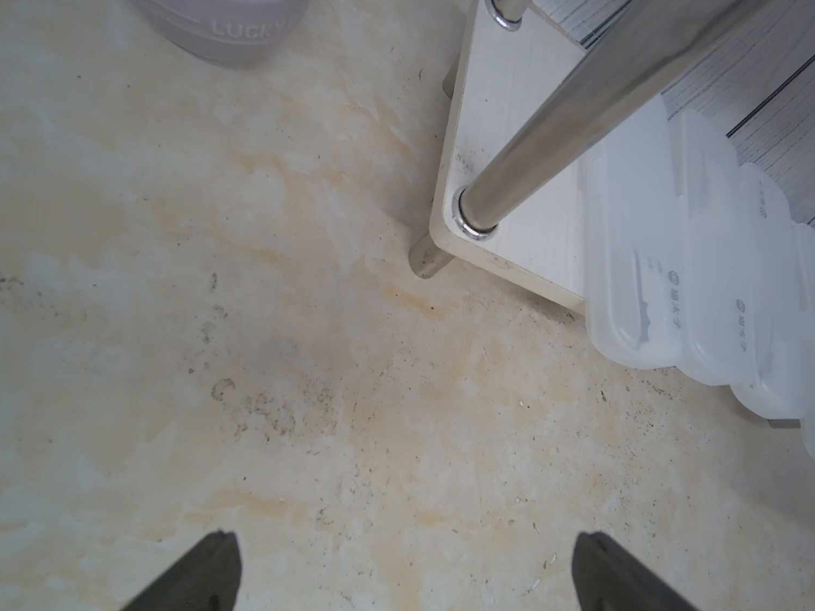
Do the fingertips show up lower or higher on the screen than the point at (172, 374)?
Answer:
The fingertips are lower in the camera image.
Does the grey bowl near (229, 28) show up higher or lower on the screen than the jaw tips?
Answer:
In the image, the grey bowl near (229, 28) appears higher than the jaw tips.
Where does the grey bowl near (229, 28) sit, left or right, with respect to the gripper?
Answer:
Hmm, left.
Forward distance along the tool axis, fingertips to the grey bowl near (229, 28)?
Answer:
About 0.164 m.
